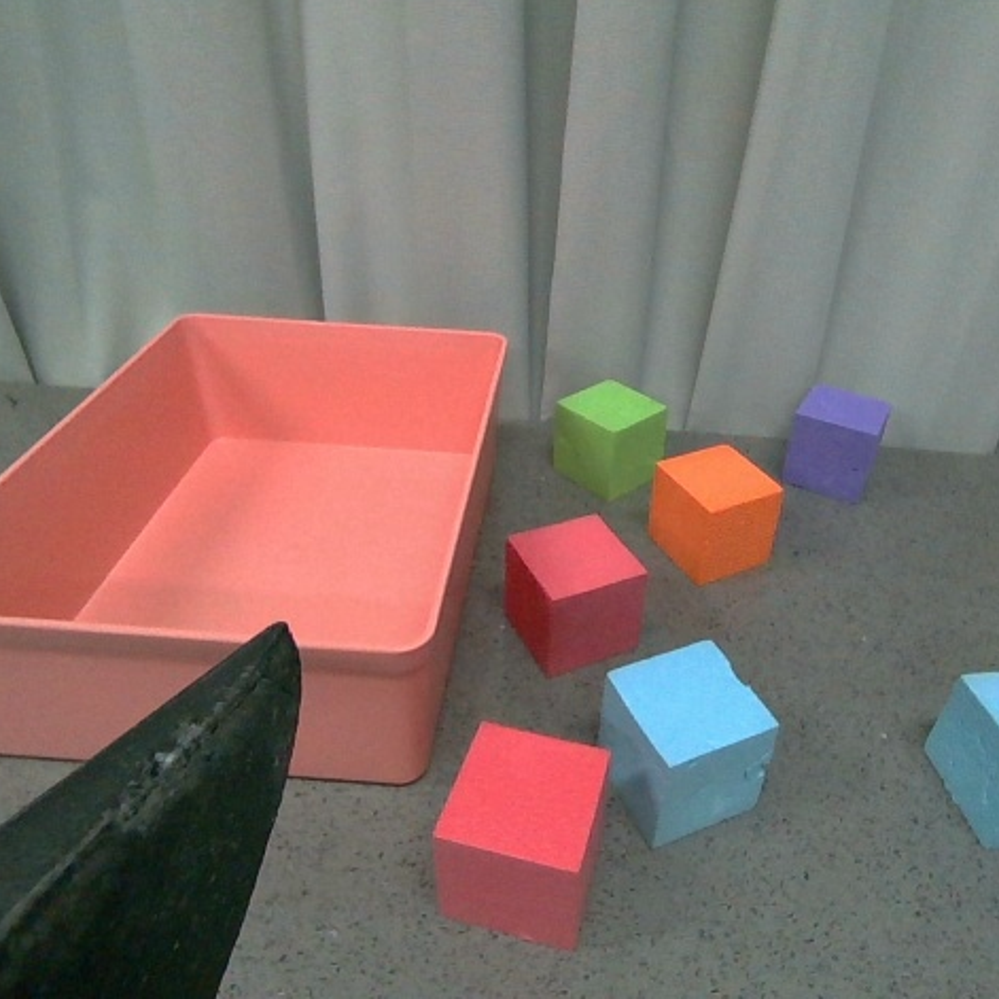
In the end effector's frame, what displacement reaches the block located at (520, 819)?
left: 2.9 centimetres, down: 20.6 centimetres, forward: 14.6 centimetres

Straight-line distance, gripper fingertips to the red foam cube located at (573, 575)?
35.6 centimetres

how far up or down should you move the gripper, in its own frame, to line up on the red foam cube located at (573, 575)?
down: 19.6 centimetres

